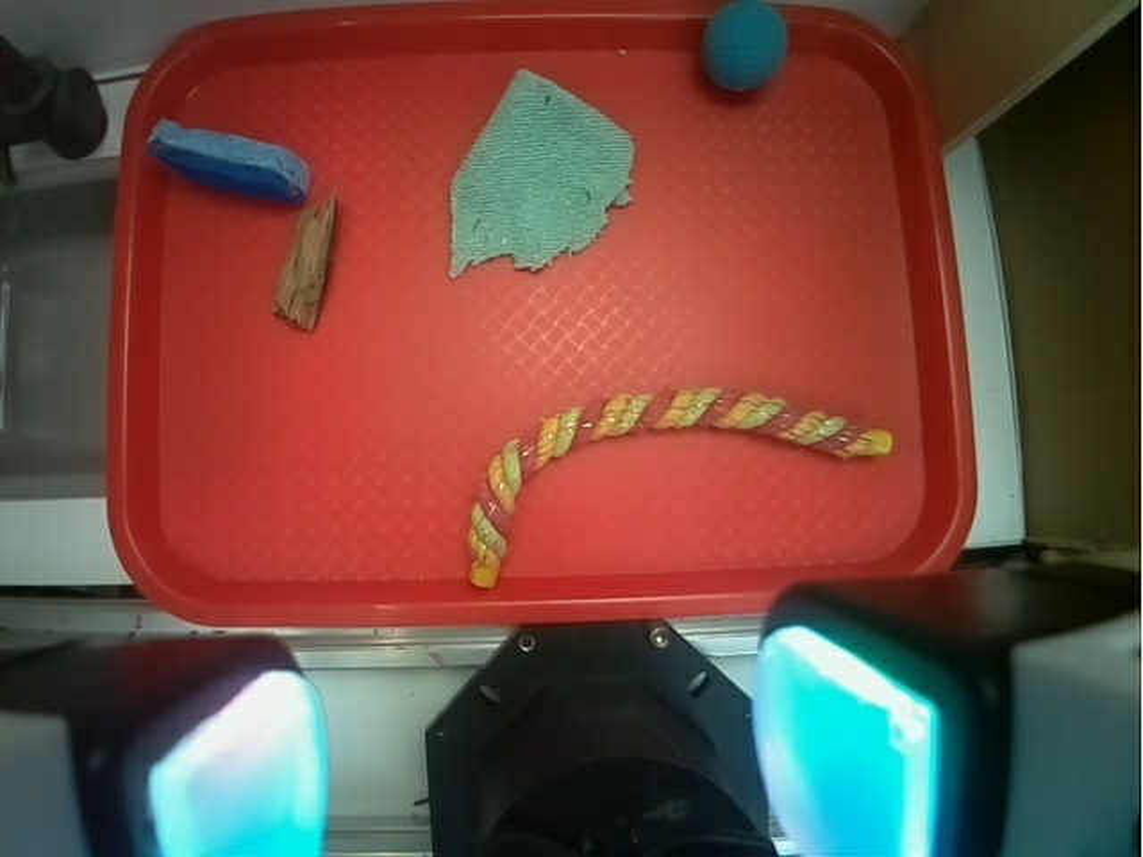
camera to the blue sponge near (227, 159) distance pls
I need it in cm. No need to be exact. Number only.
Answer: 26
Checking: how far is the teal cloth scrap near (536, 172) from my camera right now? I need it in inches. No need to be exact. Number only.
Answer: 11
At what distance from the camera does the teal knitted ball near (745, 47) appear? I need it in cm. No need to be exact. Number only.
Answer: 26
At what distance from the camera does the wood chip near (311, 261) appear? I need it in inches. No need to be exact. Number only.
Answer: 11
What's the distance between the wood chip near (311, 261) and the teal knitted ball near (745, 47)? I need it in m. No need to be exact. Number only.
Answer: 0.23
